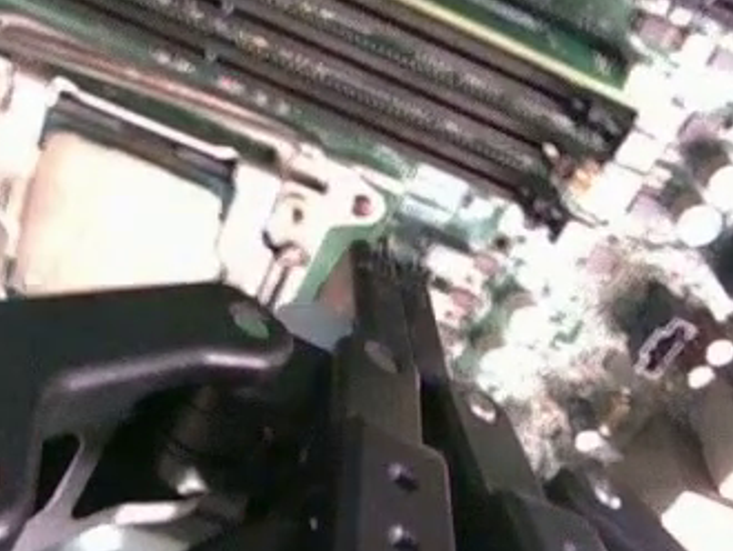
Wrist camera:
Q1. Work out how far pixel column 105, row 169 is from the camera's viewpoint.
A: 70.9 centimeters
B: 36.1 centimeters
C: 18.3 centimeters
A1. C

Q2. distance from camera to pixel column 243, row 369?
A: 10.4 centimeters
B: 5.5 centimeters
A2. A

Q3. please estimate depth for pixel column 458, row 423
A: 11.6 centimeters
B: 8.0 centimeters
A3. A

